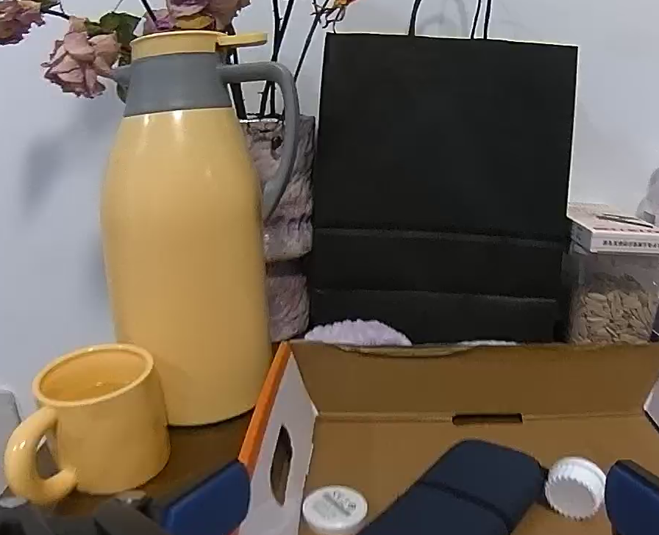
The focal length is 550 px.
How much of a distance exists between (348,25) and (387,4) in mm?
51

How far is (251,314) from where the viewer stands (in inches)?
17.51

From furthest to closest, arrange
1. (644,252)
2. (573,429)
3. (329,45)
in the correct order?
(329,45) > (644,252) > (573,429)

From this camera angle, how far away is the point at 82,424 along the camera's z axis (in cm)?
32.4

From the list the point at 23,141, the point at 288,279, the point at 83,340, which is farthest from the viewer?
the point at 83,340

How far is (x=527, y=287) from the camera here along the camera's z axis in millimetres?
529

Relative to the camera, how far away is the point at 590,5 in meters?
0.544

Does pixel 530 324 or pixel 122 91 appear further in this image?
pixel 530 324

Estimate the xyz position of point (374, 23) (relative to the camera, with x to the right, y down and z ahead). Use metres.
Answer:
(0.042, -0.284, 0.589)

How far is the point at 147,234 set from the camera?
0.392 m

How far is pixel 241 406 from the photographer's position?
0.440m

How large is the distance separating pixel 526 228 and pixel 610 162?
185mm

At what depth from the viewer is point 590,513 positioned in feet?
0.935

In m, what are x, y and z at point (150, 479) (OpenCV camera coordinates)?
(-0.135, 0.147, 0.361)

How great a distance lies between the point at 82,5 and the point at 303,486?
25.95 inches

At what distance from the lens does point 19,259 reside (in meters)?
0.734

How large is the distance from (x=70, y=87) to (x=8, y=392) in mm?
608

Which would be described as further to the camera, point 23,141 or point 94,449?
point 23,141

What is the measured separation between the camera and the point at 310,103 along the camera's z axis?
0.621 m

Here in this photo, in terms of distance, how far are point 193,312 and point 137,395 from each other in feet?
0.276

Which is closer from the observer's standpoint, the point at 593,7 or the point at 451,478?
the point at 451,478

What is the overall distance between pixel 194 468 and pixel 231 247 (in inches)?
6.60

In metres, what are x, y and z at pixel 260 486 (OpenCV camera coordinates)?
(-0.039, 0.113, 0.269)
